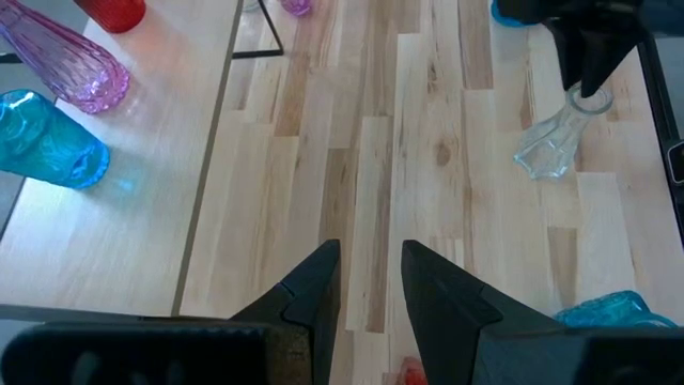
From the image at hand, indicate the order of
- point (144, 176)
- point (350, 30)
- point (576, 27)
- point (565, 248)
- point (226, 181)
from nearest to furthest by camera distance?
point (576, 27) → point (144, 176) → point (565, 248) → point (226, 181) → point (350, 30)

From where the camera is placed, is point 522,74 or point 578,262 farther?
point 522,74

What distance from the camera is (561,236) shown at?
1.293ft

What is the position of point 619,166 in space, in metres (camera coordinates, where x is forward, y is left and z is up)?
(0.410, -0.329, 0.035)

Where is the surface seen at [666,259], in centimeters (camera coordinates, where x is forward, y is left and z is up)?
(37.0, -34.8, -6.9)

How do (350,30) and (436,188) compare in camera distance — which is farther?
(350,30)

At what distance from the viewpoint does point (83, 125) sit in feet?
1.204

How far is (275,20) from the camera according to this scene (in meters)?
0.573

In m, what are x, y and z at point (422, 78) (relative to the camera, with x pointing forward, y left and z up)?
(0.492, -0.112, 0.167)

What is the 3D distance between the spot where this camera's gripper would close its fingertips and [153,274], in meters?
0.263

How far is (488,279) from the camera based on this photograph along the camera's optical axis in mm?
392

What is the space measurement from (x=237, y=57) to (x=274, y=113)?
0.437 ft

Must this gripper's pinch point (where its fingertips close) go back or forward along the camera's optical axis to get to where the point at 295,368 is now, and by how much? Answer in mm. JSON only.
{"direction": "back", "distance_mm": 62}

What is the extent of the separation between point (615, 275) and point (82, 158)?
55.6 cm

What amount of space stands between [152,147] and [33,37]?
13.1 cm

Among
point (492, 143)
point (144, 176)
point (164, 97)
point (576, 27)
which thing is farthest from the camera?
point (492, 143)

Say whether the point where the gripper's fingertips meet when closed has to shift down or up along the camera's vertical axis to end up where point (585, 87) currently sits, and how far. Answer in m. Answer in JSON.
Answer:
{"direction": "up", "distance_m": 0.115}

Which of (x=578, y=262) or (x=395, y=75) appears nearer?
(x=578, y=262)

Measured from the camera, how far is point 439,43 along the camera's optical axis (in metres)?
0.508

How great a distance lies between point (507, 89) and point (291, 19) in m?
0.356

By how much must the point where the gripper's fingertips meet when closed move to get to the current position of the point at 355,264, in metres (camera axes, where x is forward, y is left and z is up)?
(0.311, -0.003, -0.064)

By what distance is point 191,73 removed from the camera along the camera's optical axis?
0.369 metres

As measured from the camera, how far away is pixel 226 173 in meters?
0.491

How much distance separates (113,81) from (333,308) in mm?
393

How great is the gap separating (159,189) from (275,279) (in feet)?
0.574

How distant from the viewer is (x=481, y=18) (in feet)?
1.676

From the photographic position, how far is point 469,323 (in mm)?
62
